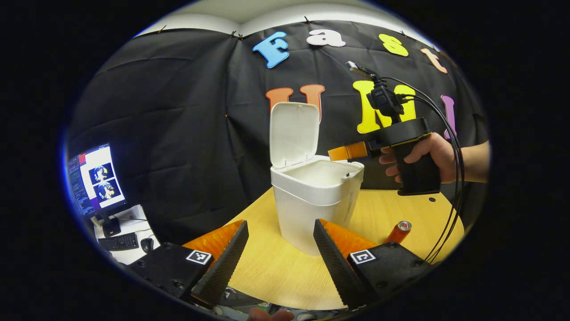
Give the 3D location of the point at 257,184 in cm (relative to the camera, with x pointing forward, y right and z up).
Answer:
(90.1, -17.2, -14.8)

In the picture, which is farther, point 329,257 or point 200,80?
point 200,80

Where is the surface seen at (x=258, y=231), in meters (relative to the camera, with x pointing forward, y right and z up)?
(0.460, -0.090, -0.275)

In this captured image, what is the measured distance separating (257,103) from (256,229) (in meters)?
0.71

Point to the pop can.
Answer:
(397, 232)

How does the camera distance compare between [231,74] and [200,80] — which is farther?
[231,74]

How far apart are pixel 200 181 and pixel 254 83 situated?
722 mm

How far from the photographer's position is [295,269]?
0.29m

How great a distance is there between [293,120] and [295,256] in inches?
17.34

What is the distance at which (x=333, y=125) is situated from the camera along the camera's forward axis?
0.63 m

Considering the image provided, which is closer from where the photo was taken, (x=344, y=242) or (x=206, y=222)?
(x=344, y=242)

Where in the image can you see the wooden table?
(276, 272)

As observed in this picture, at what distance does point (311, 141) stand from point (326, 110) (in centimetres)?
30.4

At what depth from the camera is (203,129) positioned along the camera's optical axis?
68.4 centimetres

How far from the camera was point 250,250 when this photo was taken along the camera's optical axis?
365 mm

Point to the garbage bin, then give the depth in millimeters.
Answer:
(314, 200), 256 millimeters

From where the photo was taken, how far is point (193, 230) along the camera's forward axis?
69.1 cm

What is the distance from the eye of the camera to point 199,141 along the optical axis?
0.68 meters

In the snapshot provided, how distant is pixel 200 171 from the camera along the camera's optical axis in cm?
71.3

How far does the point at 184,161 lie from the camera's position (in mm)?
633
